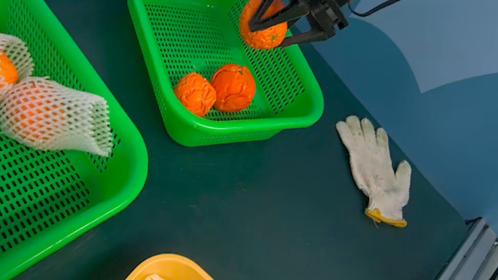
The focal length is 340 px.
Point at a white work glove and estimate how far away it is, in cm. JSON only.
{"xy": [376, 167], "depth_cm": 60.8}
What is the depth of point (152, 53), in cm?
43.9
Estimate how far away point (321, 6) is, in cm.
40.0
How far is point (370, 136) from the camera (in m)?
0.650
